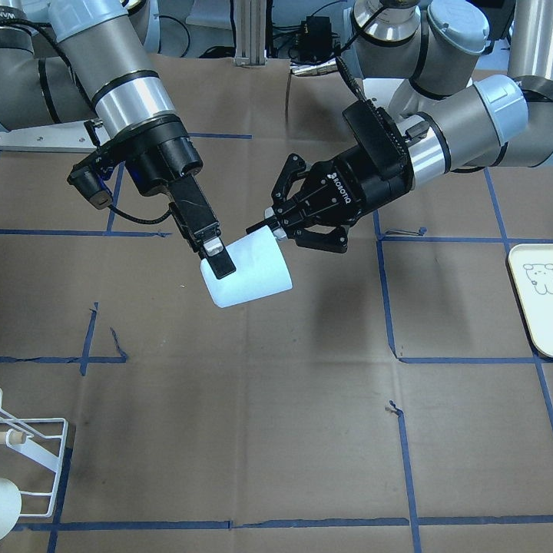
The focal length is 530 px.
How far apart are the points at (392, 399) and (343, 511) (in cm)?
18.2
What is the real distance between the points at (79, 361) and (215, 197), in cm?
38.0
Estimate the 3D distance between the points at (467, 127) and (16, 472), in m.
0.742
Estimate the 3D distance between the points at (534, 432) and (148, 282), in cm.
66.3
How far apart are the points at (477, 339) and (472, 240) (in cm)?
20.0
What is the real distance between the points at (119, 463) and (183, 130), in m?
0.486
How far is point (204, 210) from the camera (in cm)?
50.8
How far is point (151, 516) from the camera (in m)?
0.733
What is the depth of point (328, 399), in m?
0.829
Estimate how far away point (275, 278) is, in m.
0.569
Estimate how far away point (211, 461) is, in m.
0.773
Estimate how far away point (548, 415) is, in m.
0.831
